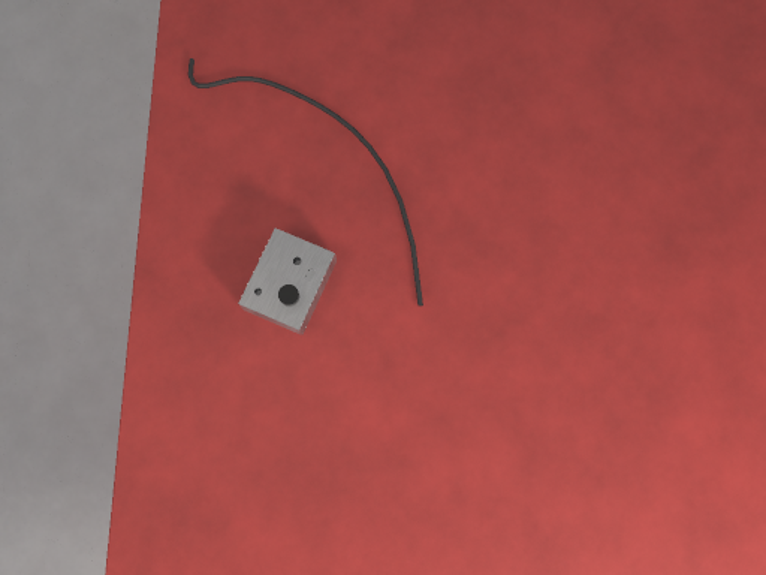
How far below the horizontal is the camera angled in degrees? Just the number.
77

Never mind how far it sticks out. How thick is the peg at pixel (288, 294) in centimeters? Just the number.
2

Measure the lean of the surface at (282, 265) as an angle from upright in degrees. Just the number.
90

